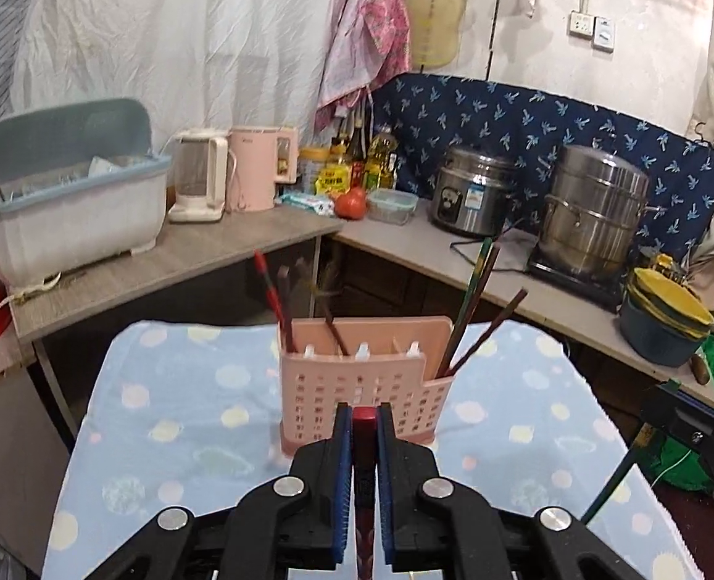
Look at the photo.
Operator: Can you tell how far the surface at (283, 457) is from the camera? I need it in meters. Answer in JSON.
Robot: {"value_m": 0.395}
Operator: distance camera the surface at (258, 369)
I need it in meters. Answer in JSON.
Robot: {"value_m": 0.510}
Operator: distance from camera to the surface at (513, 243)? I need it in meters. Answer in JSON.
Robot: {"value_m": 1.181}
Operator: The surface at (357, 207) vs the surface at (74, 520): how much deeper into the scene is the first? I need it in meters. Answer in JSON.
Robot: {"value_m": 0.861}
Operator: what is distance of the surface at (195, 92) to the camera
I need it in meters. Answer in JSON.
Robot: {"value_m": 0.866}
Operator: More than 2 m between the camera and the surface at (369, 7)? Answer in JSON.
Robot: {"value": false}
